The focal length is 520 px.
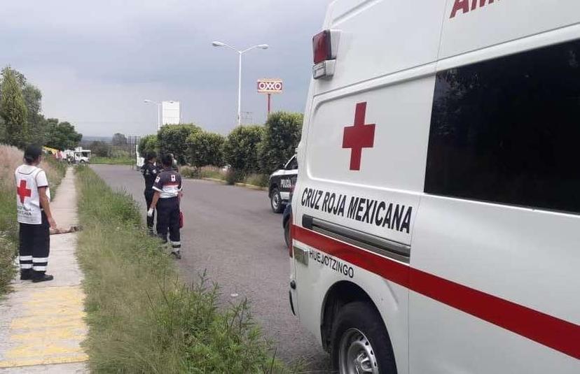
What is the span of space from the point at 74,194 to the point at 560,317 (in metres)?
20.1

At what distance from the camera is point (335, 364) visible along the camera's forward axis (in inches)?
135

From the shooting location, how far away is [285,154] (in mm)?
22281

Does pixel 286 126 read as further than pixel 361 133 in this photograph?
Yes

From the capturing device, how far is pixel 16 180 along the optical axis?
21.3 ft

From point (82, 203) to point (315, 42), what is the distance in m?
11.7

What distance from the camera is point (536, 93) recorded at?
6.75ft

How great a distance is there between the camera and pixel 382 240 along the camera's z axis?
2834 mm

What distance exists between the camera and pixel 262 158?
23.5m

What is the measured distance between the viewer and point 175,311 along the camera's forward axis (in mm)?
4113

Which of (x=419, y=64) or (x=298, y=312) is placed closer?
(x=419, y=64)

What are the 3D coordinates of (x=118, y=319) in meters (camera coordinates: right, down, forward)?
(-1.51, 1.17, 4.59)

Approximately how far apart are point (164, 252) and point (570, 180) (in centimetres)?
602

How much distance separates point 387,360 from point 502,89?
5.04ft

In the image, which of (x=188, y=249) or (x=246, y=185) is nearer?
(x=188, y=249)

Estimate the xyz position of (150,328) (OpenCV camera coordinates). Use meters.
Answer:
(-1.07, 1.09, 4.00)

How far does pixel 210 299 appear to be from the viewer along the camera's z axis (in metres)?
4.25

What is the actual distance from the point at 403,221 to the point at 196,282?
15.5 feet

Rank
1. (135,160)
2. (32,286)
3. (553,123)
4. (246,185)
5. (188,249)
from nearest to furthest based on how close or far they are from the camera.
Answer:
1. (553,123)
2. (32,286)
3. (188,249)
4. (246,185)
5. (135,160)

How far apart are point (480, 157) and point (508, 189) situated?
0.77 ft

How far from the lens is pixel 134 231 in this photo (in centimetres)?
864

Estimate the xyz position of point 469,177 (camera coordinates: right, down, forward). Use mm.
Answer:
(813, -44, 2357)

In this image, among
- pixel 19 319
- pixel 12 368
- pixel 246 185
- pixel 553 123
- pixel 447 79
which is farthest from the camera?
pixel 246 185
